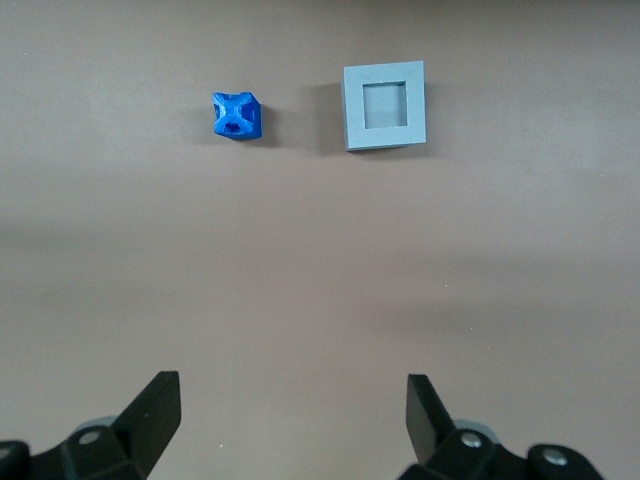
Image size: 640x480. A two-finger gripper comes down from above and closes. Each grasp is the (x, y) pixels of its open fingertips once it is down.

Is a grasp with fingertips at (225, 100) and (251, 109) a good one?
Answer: No

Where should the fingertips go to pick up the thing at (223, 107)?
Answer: [[210, 117], [264, 115]]

